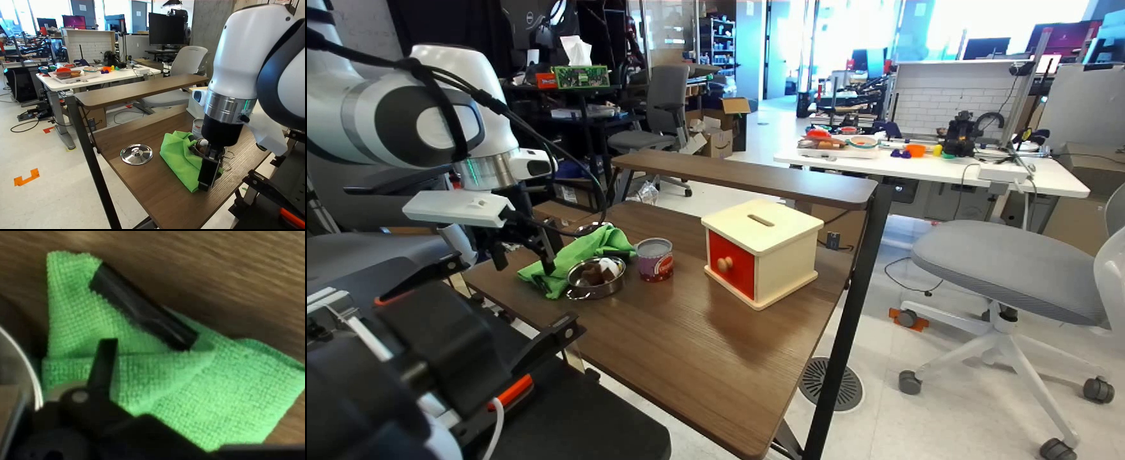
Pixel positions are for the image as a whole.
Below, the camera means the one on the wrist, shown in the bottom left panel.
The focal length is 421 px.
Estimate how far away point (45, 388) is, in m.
0.18
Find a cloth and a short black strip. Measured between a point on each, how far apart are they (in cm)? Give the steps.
Cloth: at (239, 386), depth ≈ 18.8 cm
Short black strip: at (143, 308), depth ≈ 17.3 cm
Gap in the image plane ≈ 5.5 cm
Depth gap = 18.8 - 17.3 = 1.5 cm
Straight-line distance = sqrt(gap in the image plane^2 + depth gap^2) = sqrt(5.5^2 + 1.5^2) = 5.7 cm
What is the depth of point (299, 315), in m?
0.19
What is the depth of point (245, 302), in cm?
18.4
